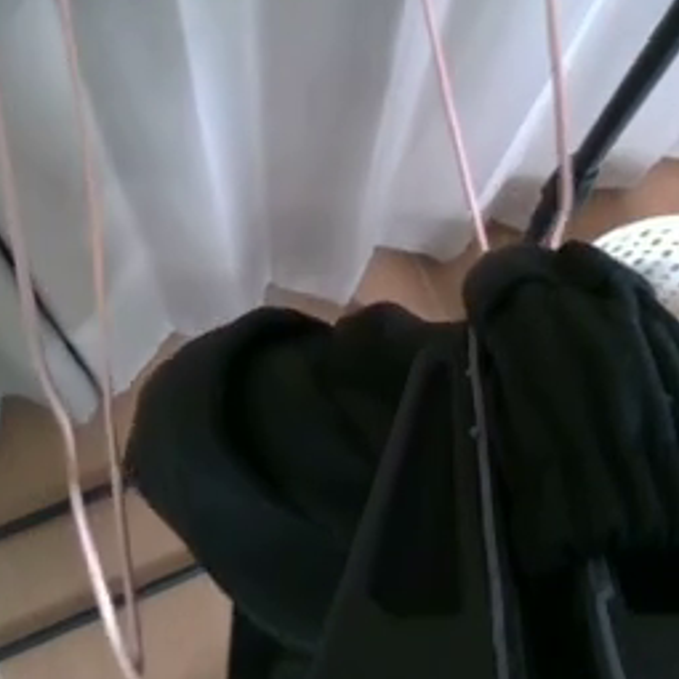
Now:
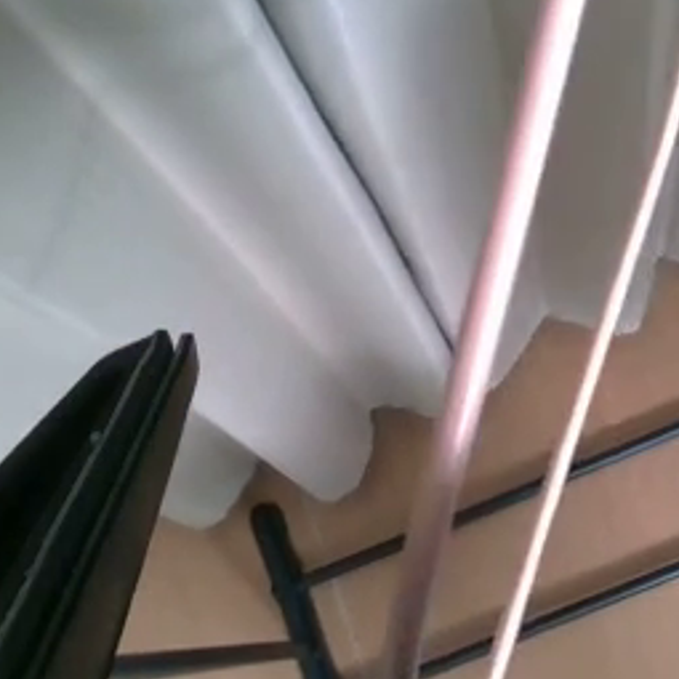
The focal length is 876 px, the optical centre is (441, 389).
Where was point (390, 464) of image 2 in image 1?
[18, 450]
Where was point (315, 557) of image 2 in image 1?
out of view
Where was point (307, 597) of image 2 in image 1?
out of view
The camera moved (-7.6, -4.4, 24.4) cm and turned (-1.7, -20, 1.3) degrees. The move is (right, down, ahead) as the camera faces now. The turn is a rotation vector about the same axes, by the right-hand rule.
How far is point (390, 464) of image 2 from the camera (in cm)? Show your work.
In image 1: (18, 450)
Lens distortion: small
Corrected for the turn = (18, 450) rotated by (1.7, 20, -1.3) degrees = (354, 425)
Parallax in y = 425 - 464 = -39 px
Pixels from centre = 425 - 389 = 36 px
Depth = (focal length * move down - pixels from centre * move ahead) / parallax = (876 * (-4.4) - 36 * 24.4) / (-39) = (-3854.4 - 878.4) / (-39) = -4732.8 / (-39) = 121.4 cm
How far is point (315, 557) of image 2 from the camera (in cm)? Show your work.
In image 1: out of view, so can't triangulate
Depth ≈ 118.2 cm
